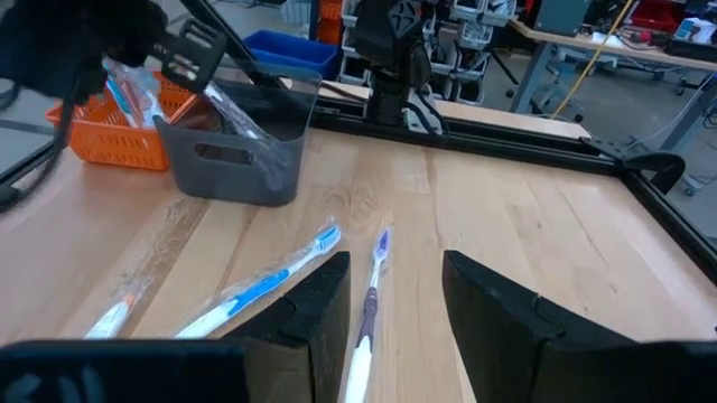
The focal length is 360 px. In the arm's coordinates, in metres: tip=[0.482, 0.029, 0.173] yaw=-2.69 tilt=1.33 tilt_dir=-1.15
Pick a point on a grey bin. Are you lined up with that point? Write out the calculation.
Grey bin: at (234, 151)
Spot straight below the gripper: below the image
Offset right in the image ~ -0.118 m
Offset up in the image ~ 0.220 m
Image right, in the arm's axes = (cos(yaw), sin(yaw)) = (cos(-2.69), sin(-2.69)) = (-0.900, -0.436)
Image up, in the arm's axes = (-sin(yaw), cos(yaw)) = (0.436, -0.900)
Move = offset right * image right + offset up * image up = -0.118 * (-0.900, -0.436) + 0.220 * (0.436, -0.900) = (0.202, -0.147) m
New position = tip + move = (0.482, 0.029) + (0.202, -0.147) = (0.684, -0.118) m
Length of the move = sqrt(0.202**2 + (-0.147)**2) = 0.250 m
Lined up (within 0.02 m)? 0.250 >= 0.02, so no
